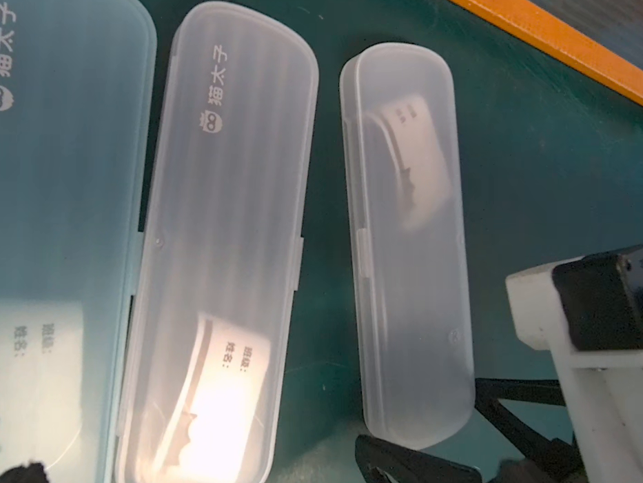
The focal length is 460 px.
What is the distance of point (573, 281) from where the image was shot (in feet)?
0.617

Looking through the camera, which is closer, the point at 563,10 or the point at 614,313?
the point at 614,313

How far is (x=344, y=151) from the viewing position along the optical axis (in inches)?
10.06

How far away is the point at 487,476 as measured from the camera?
1.086 ft

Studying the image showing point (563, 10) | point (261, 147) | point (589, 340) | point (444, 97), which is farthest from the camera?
point (563, 10)

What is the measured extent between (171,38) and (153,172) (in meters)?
0.061

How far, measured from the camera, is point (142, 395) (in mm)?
194

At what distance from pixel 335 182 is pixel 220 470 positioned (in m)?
0.142

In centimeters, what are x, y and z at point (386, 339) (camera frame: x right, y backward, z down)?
(3.3, -26.1, 4.8)

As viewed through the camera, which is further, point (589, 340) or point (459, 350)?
point (459, 350)

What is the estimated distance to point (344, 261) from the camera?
0.853 feet

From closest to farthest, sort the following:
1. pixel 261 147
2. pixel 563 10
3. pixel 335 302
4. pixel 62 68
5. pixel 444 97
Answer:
pixel 62 68, pixel 261 147, pixel 335 302, pixel 444 97, pixel 563 10

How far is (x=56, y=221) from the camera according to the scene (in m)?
0.168

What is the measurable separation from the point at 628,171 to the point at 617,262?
0.290 metres

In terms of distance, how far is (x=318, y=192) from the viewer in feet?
0.817

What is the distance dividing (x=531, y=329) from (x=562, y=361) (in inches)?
0.59

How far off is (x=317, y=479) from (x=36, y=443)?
0.143 metres

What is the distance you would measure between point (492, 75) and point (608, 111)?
5.55 inches

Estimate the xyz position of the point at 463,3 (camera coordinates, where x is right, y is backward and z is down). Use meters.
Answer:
(0.086, -0.281, -0.136)

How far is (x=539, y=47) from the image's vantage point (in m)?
0.323

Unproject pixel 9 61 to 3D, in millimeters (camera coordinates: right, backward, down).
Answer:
(-115, -154, -62)

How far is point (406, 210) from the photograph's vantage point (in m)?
0.266

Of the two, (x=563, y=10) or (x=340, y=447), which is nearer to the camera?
(x=340, y=447)
